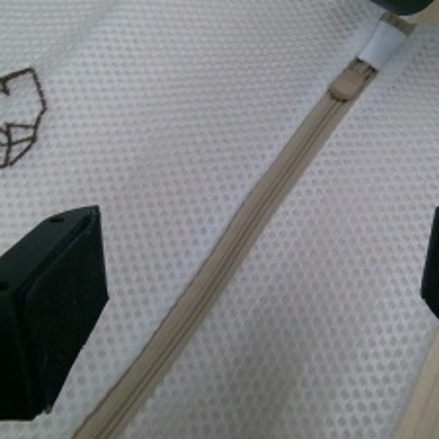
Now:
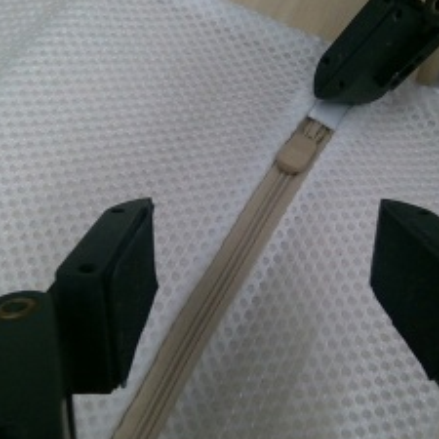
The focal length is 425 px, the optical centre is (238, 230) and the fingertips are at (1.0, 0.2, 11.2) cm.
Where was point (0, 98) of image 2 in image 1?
[112, 28]
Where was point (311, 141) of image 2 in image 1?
[359, 76]
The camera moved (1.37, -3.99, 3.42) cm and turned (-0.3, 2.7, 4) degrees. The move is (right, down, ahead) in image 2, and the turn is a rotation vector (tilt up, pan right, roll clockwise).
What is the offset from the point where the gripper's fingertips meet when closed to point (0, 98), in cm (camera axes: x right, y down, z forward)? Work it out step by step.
Same point in image 1: (112, 28)
Lens distortion: small
Corrected for the turn = (112, 28) rotated by (0.3, -2.7, -4) degrees = (75, 32)
Parallax in x = 75 - 0 = 75 px
Pixels from centre = 75 - 238 = -163 px
Depth = (focal length * move right - pixels from centre * move ahead) / parallax = (425 * 1.37 - (-163) * 3.42) / 75 = (582.25 - (-557.46)) / 75 = 1139.71 / 75 = 15.2 cm
Right of the camera = (x - centre x) * depth / focal length = (0 - 238) * 15.2 / 425 = -8.5 cm
Down from the camera = (y - centre y) * depth / focal length = (98 - 230) * 15.2 / 425 = -4.7 cm
From the fingertips = (right, down, depth) - fingertips = (-8.5, -4.7, 15.2) - (1.0, 0.2, 11.2) = (-9.5, -4.9, 4.0) cm
Between the fingers? no
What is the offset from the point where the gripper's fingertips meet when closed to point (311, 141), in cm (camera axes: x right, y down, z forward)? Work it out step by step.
Same point in image 1: (359, 76)
Lens distortion: small
Corrected for the turn = (359, 76) rotated by (0.3, -2.7, -4) degrees = (327, 68)
Parallax in y = 68 - 141 = -73 px
Pixels from centre = 68 - 230 = -162 px
Depth = (focal length * move down - pixels from centre * move ahead) / parallax = (425 * (-3.99) - (-162) * 3.42) / (-73) = (-1695.75 - (-554.04)) / (-73) = -1141.71 / (-73) = 15.6 cm
Right of the camera = (x - centre x) * depth / focal length = (311 - 238) * 15.6 / 425 = 2.7 cm
Down from the camera = (y - centre y) * depth / focal length = (141 - 230) * 15.6 / 425 = -3.3 cm
From the fingertips = (right, down, depth) - fingertips = (2.7, -3.3, 15.6) - (1.0, 0.2, 11.2) = (1.7, -3.5, 4.4) cm
Between the fingers? no
